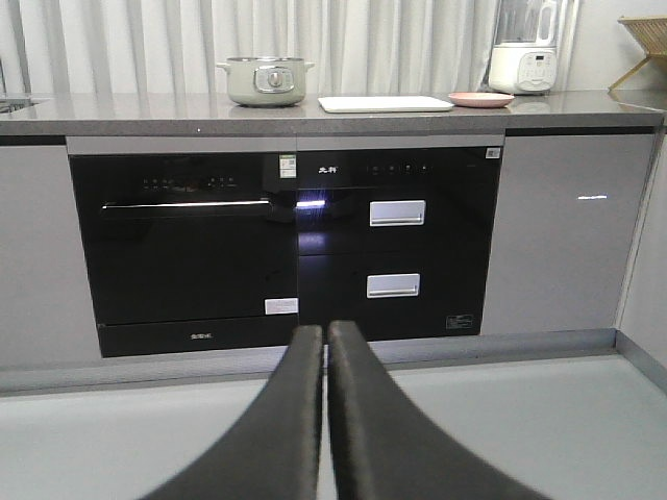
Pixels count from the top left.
Depth of the pale green pot from the viewer?

1.48 metres.

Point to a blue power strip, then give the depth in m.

Blue power strip not visible.

